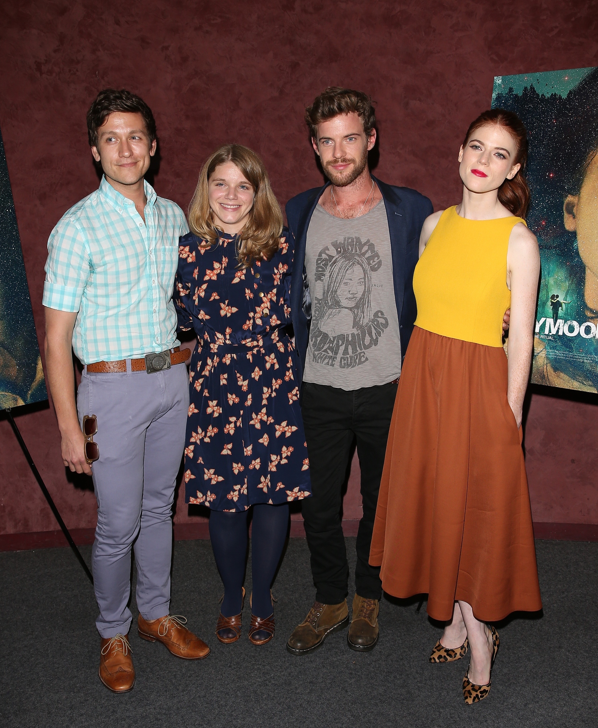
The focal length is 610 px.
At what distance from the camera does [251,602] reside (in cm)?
246

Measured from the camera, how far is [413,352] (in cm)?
209

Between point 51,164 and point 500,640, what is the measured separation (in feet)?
9.43

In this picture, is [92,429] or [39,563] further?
[39,563]

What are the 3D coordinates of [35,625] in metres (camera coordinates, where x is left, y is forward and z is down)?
(1.11, 2.56, 1.10)

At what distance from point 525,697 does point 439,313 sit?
1.38 m

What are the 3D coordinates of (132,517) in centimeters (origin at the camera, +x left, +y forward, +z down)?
(60, 218, 55)

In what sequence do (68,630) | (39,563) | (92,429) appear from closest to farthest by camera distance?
(92,429) < (68,630) < (39,563)

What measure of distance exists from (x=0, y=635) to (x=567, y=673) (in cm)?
222

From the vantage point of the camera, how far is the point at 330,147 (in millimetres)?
2235

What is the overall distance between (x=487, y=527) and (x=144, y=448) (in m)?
1.23

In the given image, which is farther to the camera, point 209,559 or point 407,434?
point 209,559

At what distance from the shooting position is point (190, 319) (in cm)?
235

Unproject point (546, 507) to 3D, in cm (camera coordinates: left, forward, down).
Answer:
(-131, 325, 76)

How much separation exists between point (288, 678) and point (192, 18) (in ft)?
9.30

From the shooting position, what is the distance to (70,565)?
302cm

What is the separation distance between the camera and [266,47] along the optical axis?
282 centimetres

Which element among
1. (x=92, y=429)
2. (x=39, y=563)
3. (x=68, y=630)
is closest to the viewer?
(x=92, y=429)

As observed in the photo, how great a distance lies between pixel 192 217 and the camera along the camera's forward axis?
221cm

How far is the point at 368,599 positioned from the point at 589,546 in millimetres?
1376

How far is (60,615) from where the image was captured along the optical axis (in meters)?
2.64

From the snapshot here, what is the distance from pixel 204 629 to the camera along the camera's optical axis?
8.32 feet

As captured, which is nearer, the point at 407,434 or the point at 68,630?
the point at 407,434
